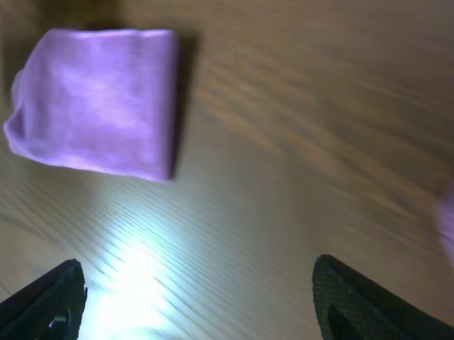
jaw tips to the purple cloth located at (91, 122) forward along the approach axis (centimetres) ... 18.7
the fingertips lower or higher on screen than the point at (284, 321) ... higher
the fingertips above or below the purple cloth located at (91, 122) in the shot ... below
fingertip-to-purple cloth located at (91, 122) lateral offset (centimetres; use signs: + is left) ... 8.9
